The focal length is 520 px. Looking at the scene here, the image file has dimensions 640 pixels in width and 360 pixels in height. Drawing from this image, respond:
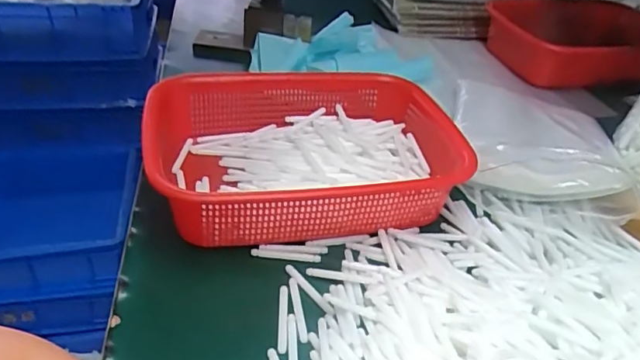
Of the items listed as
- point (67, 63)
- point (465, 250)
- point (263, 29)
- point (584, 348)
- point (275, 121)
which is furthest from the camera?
point (67, 63)

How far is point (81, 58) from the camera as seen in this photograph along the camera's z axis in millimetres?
918

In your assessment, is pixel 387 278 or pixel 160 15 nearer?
pixel 387 278

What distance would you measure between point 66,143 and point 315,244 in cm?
75.1

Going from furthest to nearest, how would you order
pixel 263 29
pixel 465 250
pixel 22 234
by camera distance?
pixel 22 234, pixel 263 29, pixel 465 250

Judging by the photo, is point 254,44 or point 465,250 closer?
point 465,250

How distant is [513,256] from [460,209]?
2.86 inches

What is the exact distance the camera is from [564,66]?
72.8 centimetres

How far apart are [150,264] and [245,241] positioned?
3.01 inches

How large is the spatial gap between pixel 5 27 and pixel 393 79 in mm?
676

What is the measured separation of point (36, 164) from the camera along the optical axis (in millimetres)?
1008

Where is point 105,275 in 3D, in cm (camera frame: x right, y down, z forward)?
(-36.1, 16.0, 87.5)

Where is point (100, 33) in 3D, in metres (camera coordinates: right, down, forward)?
(-0.378, -0.252, 0.896)

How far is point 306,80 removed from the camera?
54.8 cm

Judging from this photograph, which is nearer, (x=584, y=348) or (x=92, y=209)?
(x=584, y=348)

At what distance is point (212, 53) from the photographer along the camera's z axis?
0.702m

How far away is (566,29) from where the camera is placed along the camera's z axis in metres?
0.926

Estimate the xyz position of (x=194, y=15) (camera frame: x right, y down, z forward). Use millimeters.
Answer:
(-205, -269, 845)

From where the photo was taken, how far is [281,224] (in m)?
0.421

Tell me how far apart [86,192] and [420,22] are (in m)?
0.721

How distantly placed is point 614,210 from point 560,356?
0.179 metres

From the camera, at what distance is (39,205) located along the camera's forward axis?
40.47 inches

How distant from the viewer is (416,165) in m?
0.530
